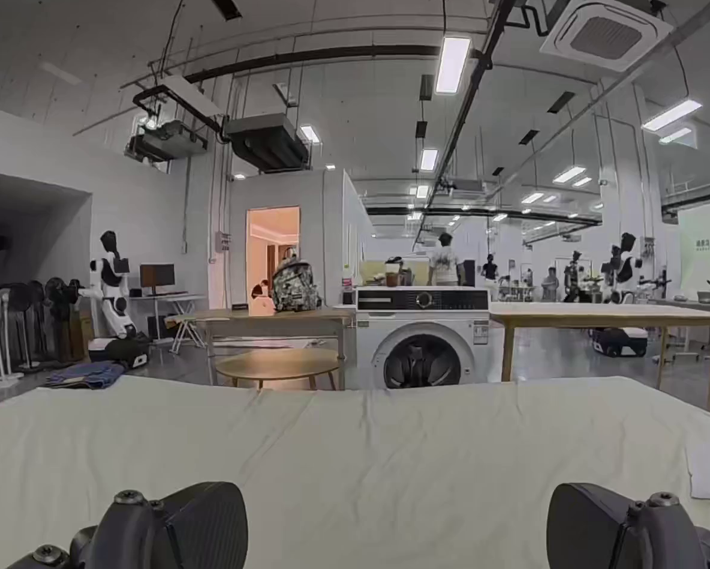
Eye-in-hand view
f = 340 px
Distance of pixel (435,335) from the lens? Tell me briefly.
Its depth is about 143 cm.
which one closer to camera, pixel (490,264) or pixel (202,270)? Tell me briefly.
Pixel (202,270), it seems.
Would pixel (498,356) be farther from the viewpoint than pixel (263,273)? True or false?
False
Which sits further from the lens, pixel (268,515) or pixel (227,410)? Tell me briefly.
Pixel (227,410), it's more distant.
